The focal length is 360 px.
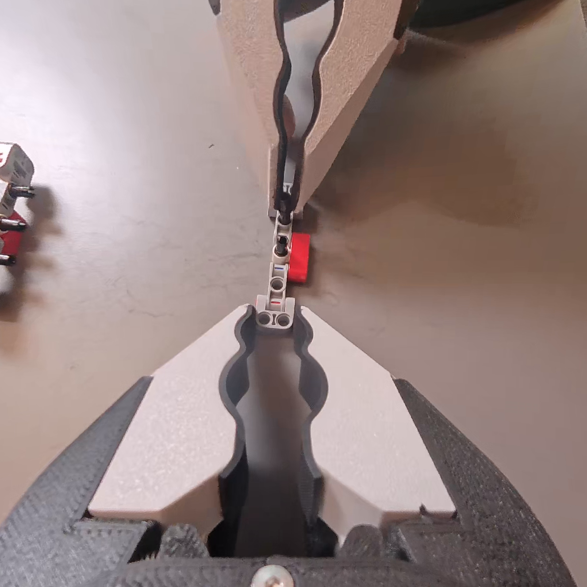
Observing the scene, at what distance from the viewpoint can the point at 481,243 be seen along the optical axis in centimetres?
18.3

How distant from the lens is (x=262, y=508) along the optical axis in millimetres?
122

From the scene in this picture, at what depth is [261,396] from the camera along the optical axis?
14.0 centimetres

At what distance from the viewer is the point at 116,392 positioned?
0.135 meters

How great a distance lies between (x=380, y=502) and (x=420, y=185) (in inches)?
6.59

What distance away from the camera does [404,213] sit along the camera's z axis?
0.609 feet

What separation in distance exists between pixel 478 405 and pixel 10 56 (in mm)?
290

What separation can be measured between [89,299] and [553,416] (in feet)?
0.667

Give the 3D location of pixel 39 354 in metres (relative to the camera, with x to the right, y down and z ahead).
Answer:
(-0.104, 0.026, 0.138)

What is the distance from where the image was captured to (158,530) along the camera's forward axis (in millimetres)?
56

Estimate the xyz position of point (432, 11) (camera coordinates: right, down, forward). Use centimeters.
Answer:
(7.9, -15.8, 23.6)

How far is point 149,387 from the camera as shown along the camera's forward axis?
3.43 inches

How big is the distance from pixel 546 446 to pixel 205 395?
0.144 metres

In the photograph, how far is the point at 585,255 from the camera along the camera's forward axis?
0.608 feet

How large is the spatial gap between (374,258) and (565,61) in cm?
18.3

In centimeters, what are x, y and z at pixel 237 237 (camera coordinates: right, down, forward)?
(-2.7, -2.4, 17.1)

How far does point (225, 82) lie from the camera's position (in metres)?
0.209
